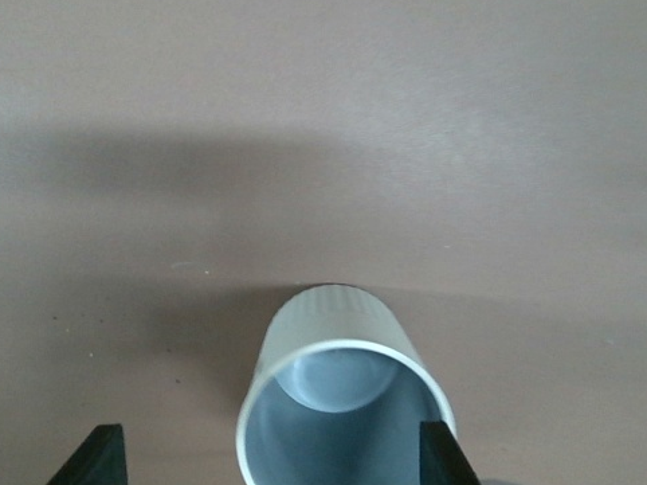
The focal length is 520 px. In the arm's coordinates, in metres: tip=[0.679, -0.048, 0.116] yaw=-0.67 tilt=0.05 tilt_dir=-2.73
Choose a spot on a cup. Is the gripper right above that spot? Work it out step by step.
Cup: pixel (340, 434)
Going straight down, the gripper lands at: (291, 313)
Gap right in the image ≈ 0.026 m
Gap up in the image ≈ -0.056 m
Image right, in the arm's axes = (cos(yaw), sin(yaw)) = (cos(-0.67), sin(-0.67)) = (0.784, -0.621)
Image up, in the arm's axes = (-sin(yaw), cos(yaw)) = (0.621, 0.784)
Move = gap right × image right + gap up × image up = 0.026 × (0.784, -0.621) + (-0.056) × (0.621, 0.784) = (-0.014, -0.060) m
Target = tip + move = (0.679, -0.048) + (-0.014, -0.060) = (0.665, -0.108) m
Distance to move = √((-0.014)² + (-0.060)²) = 0.062 m
Lined up (within 0.02 m)? 0.062 ≥ 0.02, so no
